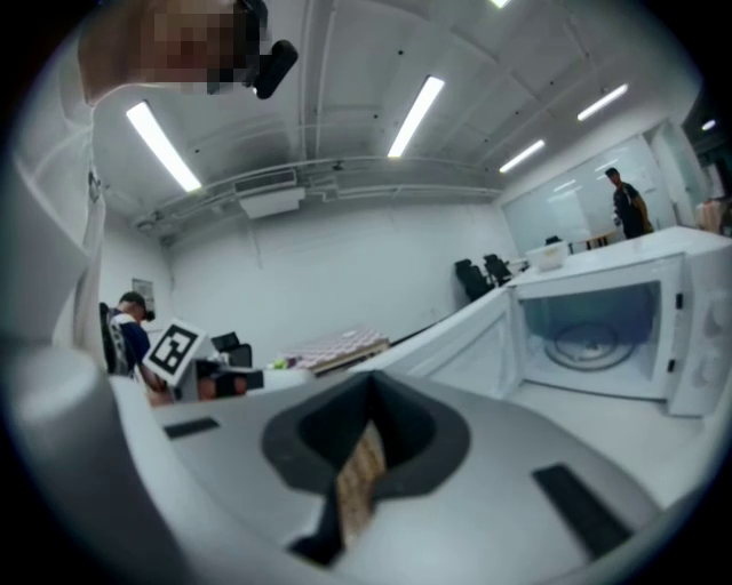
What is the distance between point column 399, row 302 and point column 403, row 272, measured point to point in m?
0.59

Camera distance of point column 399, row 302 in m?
3.19

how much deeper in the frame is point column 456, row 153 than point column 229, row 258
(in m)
0.94

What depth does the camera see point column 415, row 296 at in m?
3.28

